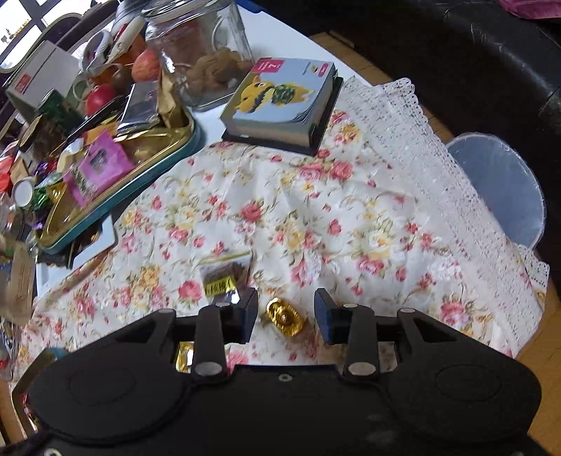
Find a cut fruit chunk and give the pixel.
Can't see any cut fruit chunk.

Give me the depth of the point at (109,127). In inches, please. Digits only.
11.3

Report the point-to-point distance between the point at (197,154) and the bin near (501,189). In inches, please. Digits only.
18.3

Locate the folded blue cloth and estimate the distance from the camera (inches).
Not in view.

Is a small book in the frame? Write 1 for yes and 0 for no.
1

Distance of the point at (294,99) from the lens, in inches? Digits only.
10.9

